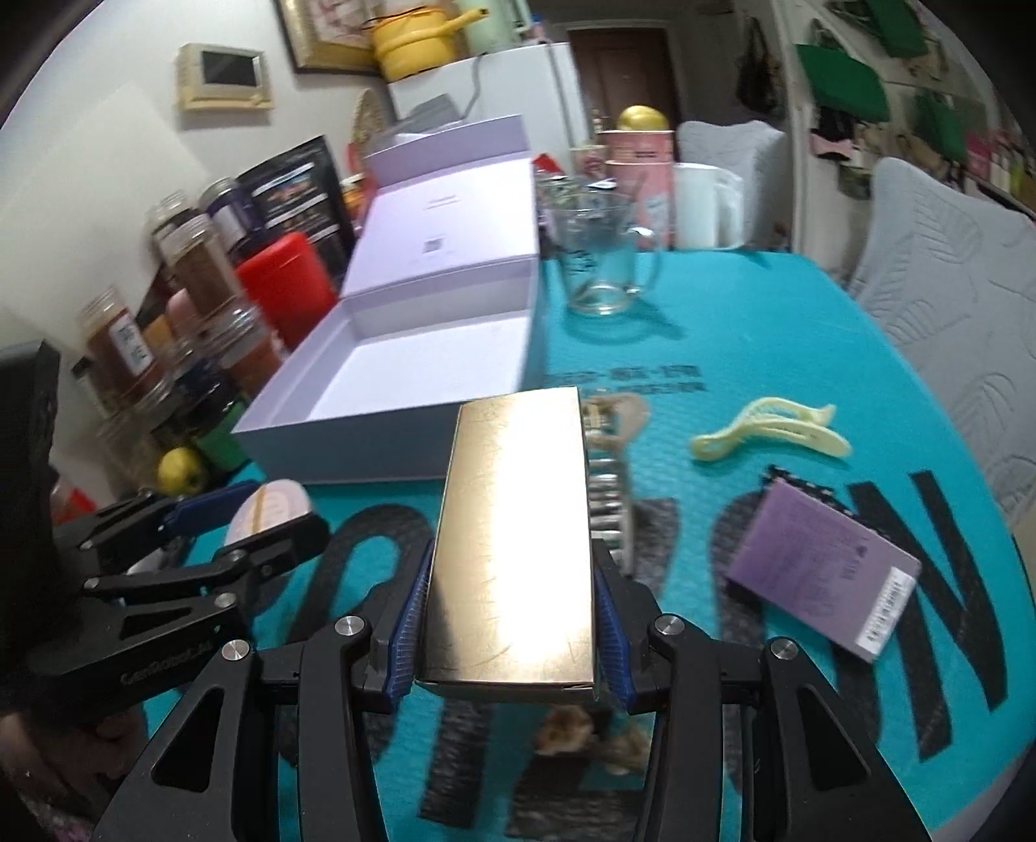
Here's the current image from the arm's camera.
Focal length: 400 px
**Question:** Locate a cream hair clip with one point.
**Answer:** (x=771, y=434)

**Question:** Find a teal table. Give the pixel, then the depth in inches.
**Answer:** (x=745, y=337), 11.4 in

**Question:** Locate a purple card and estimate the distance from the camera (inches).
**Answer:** (x=823, y=570), 5.0 in

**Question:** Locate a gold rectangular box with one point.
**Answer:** (x=518, y=538)

